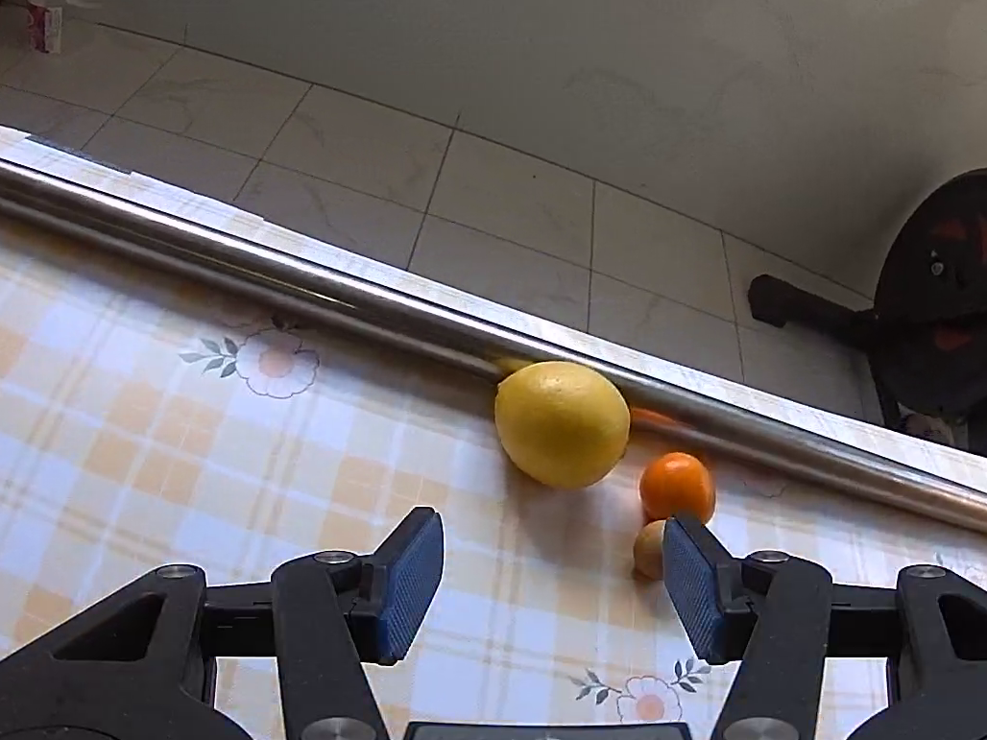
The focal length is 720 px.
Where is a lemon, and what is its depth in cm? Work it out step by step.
Position in the image: (560, 418)
Endpoints: (495, 425), (629, 425)
Apparent size = 629 - 495 = 134 px
Physical size ≈ 5.9 cm
Depth = focal length · physical size / apparent size = 720 · 5.9 / 134 = 31.7 cm
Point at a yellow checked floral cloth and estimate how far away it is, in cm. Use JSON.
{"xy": [26, 418], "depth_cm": 24.6}
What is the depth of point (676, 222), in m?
1.45
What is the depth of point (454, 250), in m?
1.16
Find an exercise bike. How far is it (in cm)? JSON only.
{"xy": [981, 327], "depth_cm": 104.3}
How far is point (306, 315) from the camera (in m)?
0.33
